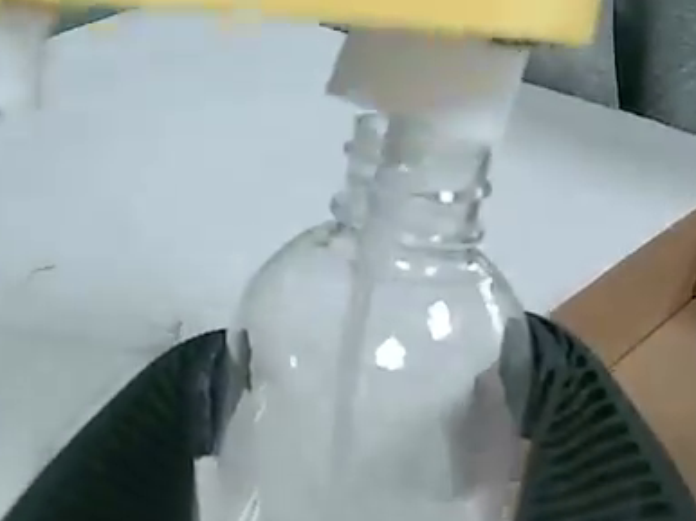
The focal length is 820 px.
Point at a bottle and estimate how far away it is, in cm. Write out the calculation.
Position in the image: (370, 451)
Opposite edges: (245, 381), (521, 407)
Size in the image = √((521 − 245)² + (407 − 381)²) = 277 px
Real size ≈ 3.8 cm
Depth = focal length × real size ÷ size in the image = 820 × 3.8 ÷ 277 = 11.2 cm
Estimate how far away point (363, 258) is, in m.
0.105
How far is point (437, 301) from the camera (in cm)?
10.5
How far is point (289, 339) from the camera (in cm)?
10.9
